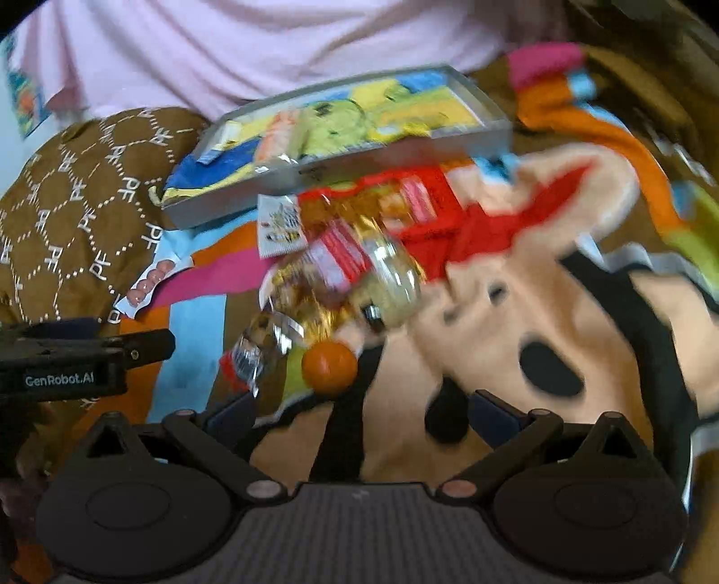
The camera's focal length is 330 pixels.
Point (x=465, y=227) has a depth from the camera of 9.3 inches.
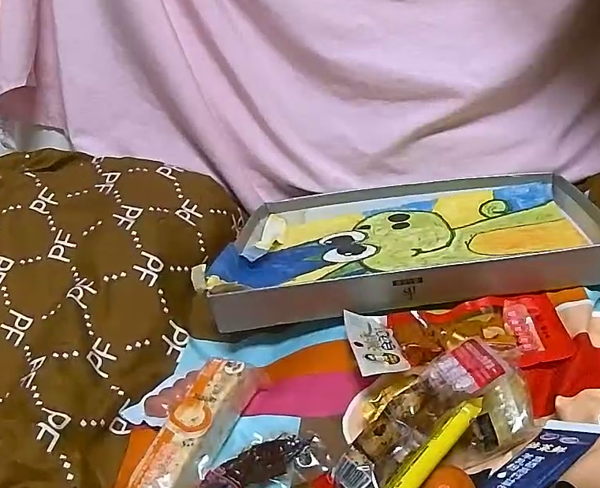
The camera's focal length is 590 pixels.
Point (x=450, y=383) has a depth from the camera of 13.2 inches.
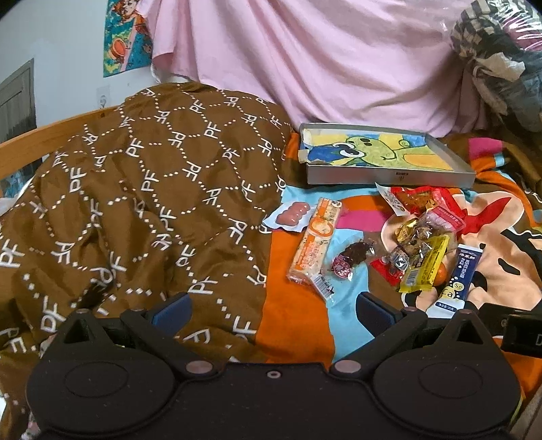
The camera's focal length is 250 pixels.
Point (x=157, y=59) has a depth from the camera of 19.9 inches.
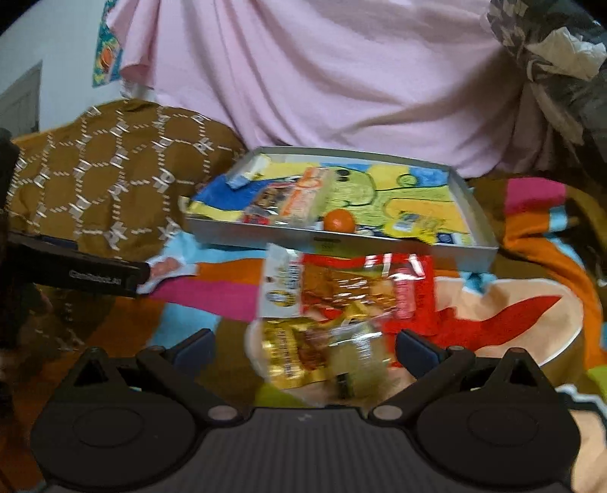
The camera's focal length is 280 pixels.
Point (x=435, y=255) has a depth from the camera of 10.3 inches.
